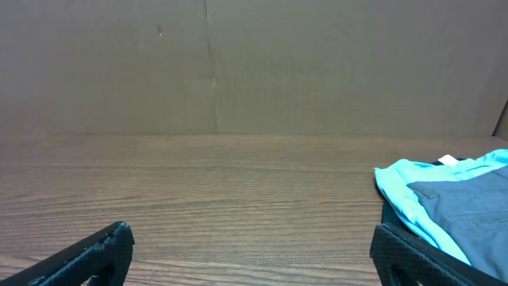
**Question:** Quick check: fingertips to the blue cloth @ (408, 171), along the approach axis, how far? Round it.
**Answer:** 31 centimeters.

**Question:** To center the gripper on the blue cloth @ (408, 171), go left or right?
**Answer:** Right.

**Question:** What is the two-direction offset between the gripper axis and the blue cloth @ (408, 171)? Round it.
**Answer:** Right by 27 centimeters, down by 16 centimeters.

